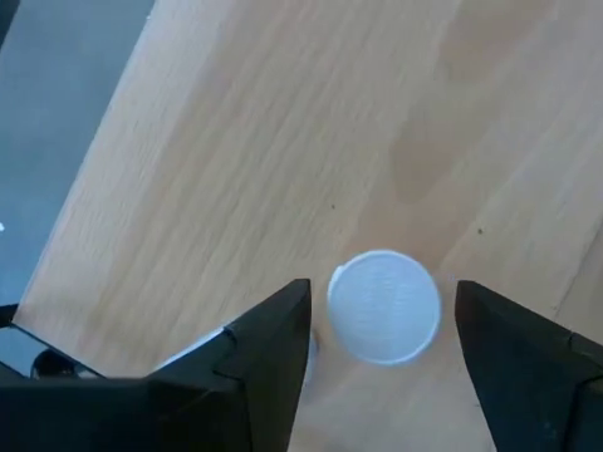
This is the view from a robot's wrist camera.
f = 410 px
how far r the fingers from the white-capped bottle
I need it in cm. Just the number.
1.8
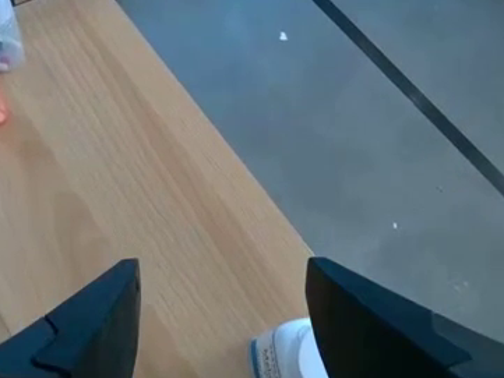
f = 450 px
how far r the fingers from the white jar
I need it in cm. Just the number.
12.1
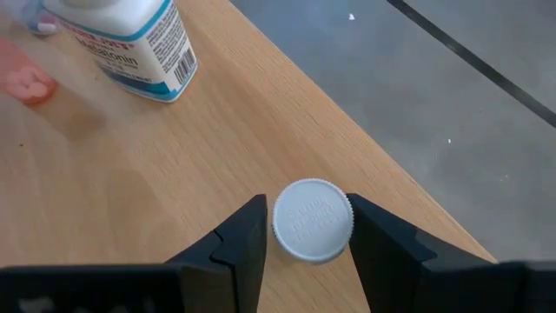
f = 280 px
how far r the fingers from the white-capped bottle
I need it in cm. Just the number.
2.4
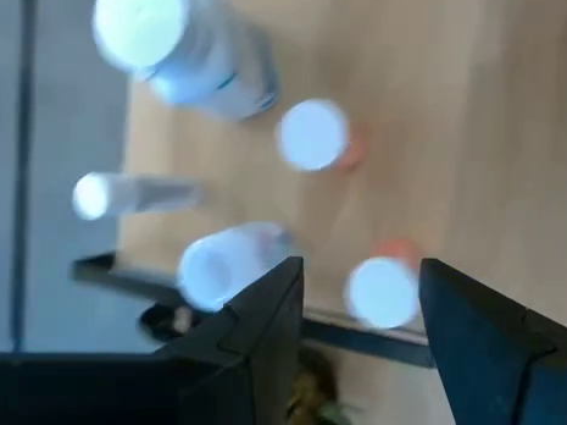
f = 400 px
how far r the fingers from the wide white jar at pixel column 181, row 44
I need it in cm. Just the number.
10.5
